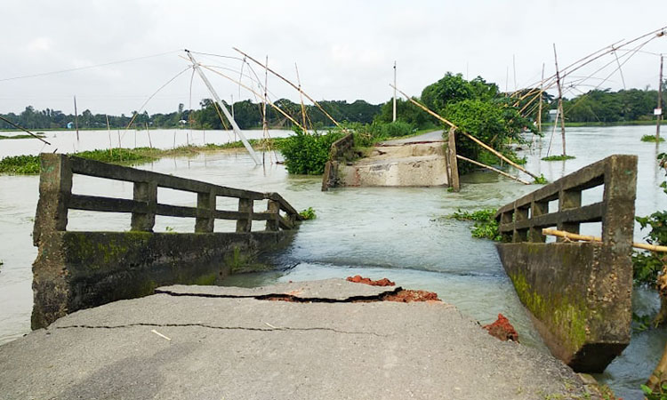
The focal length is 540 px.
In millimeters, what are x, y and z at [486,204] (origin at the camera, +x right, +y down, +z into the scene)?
(4101, 108, 14594)

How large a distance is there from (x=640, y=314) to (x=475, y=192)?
11.1m

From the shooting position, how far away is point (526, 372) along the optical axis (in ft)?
11.0

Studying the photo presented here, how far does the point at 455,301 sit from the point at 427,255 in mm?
2644

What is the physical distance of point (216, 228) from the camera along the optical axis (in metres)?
11.6

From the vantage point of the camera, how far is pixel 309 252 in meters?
9.11

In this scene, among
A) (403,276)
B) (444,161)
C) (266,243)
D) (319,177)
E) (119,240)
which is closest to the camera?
(119,240)

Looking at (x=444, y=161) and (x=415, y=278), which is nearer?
(x=415, y=278)

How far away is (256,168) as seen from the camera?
27984mm

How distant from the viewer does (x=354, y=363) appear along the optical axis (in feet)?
11.4

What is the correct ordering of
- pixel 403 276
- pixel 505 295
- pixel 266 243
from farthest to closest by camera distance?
pixel 266 243
pixel 403 276
pixel 505 295

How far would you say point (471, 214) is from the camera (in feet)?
40.5

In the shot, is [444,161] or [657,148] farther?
[657,148]

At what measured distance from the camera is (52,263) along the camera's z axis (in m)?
4.32

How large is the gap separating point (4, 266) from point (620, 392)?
27.7 ft

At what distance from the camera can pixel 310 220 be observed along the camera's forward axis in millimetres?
12508

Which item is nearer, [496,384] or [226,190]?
[496,384]

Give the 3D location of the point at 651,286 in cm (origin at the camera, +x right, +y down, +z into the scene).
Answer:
(365, 100, 624)

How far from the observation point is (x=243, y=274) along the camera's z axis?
754 centimetres

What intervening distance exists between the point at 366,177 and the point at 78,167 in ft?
46.7

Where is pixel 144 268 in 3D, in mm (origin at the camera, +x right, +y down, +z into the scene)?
(-1836, 670, 5273)

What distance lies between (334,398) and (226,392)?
63 centimetres

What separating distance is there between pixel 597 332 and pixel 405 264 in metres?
4.57
